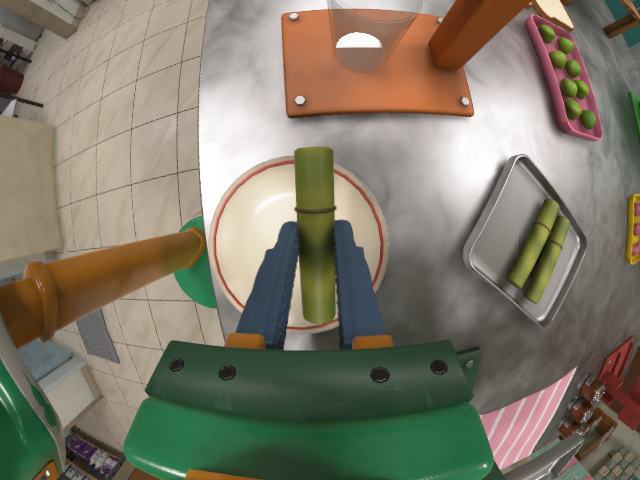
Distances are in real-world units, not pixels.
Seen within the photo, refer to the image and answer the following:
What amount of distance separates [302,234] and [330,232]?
1.7cm

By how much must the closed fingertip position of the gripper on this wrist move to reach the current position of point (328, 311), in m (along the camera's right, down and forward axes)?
(0.008, 0.053, -0.003)

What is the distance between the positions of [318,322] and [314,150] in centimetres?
11.0

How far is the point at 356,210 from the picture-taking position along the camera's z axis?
0.23 metres

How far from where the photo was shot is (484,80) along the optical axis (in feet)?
0.70

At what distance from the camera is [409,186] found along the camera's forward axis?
235mm

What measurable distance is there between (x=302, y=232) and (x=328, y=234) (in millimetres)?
16

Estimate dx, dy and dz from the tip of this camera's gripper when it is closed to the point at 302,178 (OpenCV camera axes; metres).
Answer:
(-0.008, -0.030, -0.025)

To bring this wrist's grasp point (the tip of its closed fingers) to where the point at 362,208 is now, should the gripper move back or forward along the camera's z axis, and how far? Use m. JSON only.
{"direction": "forward", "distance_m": 0.057}

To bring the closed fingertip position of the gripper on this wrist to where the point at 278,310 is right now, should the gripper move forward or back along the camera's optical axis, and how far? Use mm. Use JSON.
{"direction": "back", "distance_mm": 78}

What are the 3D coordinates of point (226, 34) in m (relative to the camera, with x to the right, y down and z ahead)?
(-0.110, -0.241, 0.214)

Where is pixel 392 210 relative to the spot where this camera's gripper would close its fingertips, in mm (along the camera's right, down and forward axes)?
(73, -23, 71)

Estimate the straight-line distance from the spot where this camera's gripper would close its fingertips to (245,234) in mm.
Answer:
100

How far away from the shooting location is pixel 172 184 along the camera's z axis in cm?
101.0

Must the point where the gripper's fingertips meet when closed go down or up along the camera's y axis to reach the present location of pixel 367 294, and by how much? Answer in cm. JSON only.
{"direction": "down", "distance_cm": 2.6}

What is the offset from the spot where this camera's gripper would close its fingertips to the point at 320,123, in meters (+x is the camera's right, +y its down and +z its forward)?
(0.003, -0.108, 0.061)

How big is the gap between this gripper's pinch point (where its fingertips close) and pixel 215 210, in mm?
112

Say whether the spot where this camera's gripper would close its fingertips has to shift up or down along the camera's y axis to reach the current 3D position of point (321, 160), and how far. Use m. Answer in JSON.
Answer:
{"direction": "up", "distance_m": 0.040}

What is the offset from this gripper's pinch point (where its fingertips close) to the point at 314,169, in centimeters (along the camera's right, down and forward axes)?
(-0.1, -3.5, -2.9)

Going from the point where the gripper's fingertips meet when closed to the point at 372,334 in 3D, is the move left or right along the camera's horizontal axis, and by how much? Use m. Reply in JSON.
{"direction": "right", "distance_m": 0.019}
